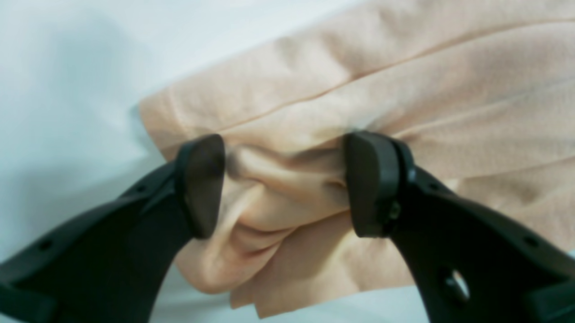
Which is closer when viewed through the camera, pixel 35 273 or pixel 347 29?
pixel 35 273

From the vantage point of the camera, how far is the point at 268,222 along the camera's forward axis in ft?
0.39

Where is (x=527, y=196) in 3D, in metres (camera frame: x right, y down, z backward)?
(0.104, 0.014, -0.106)

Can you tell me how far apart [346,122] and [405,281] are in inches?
3.82

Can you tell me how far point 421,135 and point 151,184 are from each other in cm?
10.5

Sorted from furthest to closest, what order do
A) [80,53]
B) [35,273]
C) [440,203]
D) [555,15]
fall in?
[80,53], [555,15], [440,203], [35,273]

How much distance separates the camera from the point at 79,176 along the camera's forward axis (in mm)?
159

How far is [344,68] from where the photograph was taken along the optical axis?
0.12 m

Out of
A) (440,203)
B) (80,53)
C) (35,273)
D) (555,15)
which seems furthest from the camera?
(80,53)

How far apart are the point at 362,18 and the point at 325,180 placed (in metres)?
0.08

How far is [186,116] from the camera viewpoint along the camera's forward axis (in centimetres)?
12.8

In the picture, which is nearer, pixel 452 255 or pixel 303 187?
pixel 452 255

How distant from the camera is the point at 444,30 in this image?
0.357 ft

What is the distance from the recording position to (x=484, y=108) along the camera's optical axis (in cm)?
10.0

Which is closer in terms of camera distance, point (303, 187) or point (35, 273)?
point (35, 273)

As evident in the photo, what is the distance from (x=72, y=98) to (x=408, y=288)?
0.23 meters

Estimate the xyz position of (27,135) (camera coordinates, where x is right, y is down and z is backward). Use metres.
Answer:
(-0.177, -0.019, -0.160)

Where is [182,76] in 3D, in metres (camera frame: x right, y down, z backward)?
(-0.060, -0.048, -0.132)

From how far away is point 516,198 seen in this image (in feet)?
0.35

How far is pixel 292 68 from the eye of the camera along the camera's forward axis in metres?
0.12

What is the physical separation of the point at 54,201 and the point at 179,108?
4.98 inches

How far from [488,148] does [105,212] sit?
5.41 inches

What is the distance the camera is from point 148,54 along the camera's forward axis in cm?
13.3
